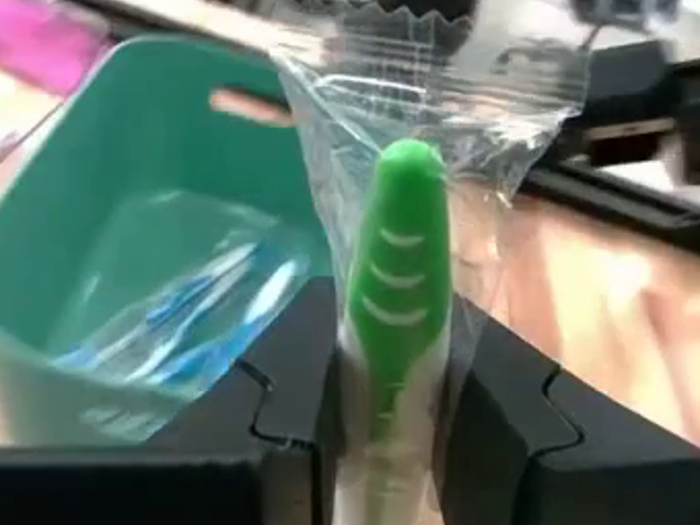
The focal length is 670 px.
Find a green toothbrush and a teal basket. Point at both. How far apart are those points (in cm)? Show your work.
Green toothbrush: at (400, 276), depth: about 7.2 cm
Teal basket: at (143, 147), depth: about 47.7 cm
Offset across the image: about 14.2 cm
Depth offset = 47.7 - 7.2 = 40.5 cm
Distance = sqrt(offset across the image^2 + depth offset^2) = sqrt(14.2^2 + 40.5^2) = 42.9 cm
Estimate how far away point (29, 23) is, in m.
0.602
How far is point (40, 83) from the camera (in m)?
0.570
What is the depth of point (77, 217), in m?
0.419
